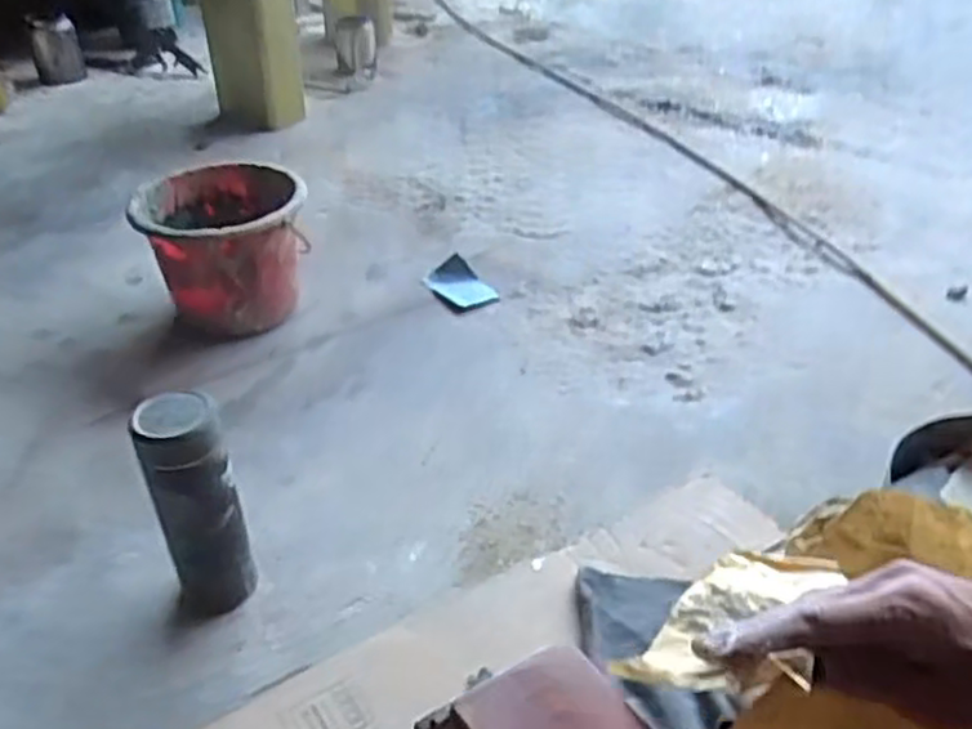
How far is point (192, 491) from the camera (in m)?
0.75
